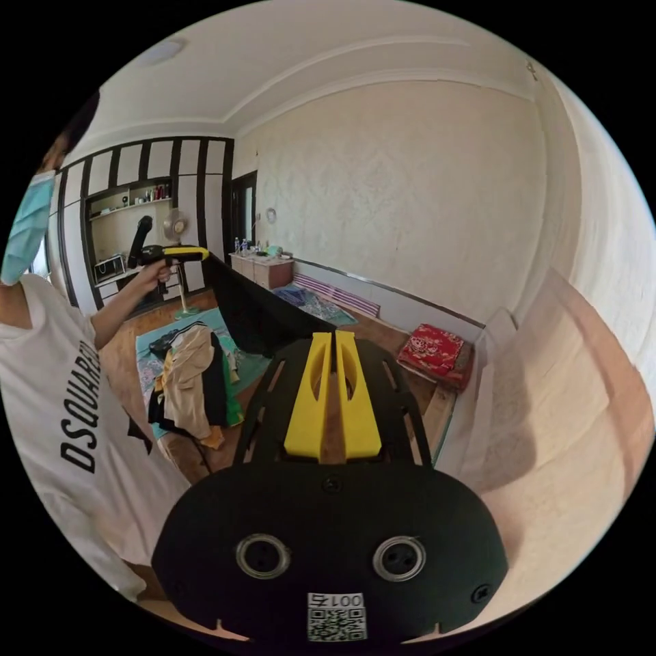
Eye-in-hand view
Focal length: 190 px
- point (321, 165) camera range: 10 ft
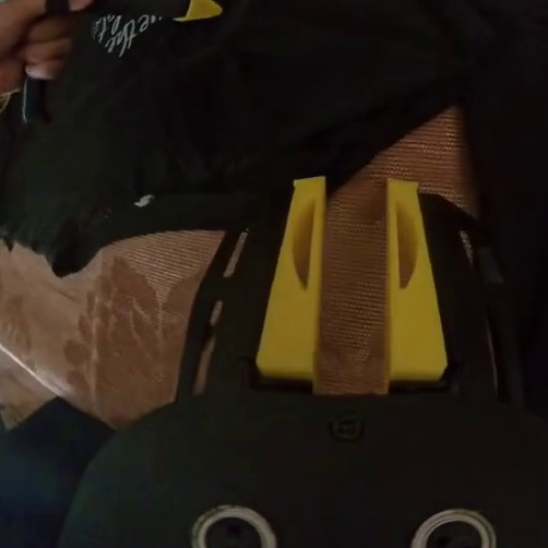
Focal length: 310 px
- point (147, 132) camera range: 1 ft
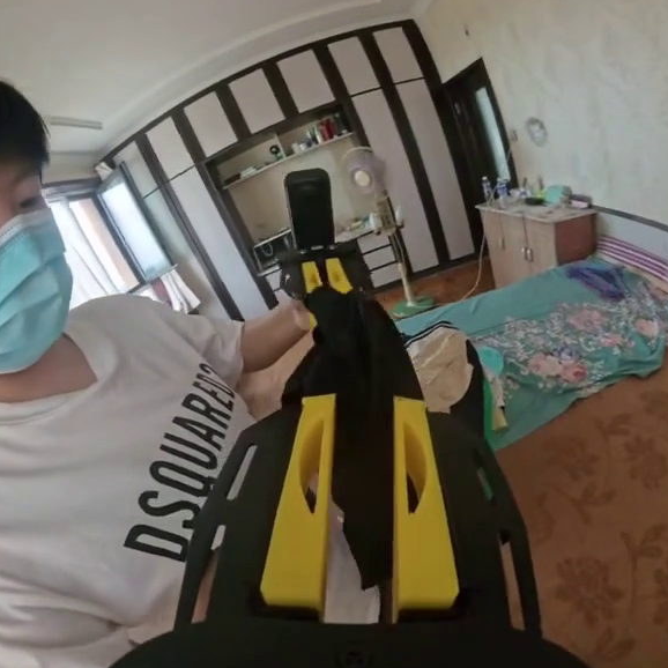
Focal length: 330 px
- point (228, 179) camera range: 22 ft
